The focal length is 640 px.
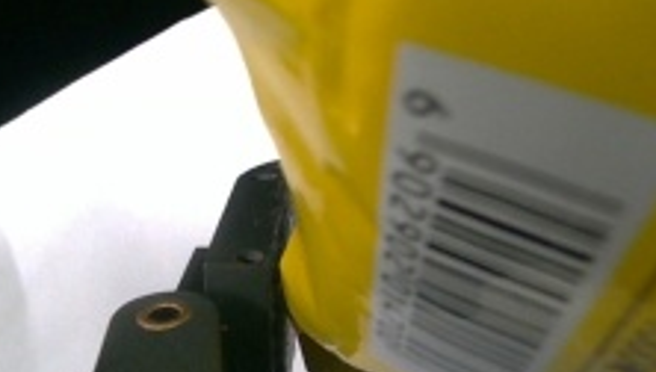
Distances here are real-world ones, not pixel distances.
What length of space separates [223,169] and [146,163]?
0.05 metres

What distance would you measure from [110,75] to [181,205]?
137 mm

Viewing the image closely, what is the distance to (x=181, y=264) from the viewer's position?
0.29 m

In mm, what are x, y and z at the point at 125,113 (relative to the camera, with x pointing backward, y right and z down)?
(-374, -117, -42)

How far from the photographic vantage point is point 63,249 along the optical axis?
0.31m

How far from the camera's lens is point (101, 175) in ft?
1.12

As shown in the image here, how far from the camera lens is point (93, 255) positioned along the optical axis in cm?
30.7

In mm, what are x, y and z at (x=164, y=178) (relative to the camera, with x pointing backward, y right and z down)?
(-328, -83, -4)

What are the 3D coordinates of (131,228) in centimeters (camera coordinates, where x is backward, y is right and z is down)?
(-31.1, -9.4, 2.1)

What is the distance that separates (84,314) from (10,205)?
101 millimetres

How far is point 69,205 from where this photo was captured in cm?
33.4

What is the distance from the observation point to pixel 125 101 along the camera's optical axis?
0.38 meters

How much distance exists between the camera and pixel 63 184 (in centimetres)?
34.6

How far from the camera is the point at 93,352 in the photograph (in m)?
0.27

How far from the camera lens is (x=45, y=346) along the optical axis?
279 millimetres
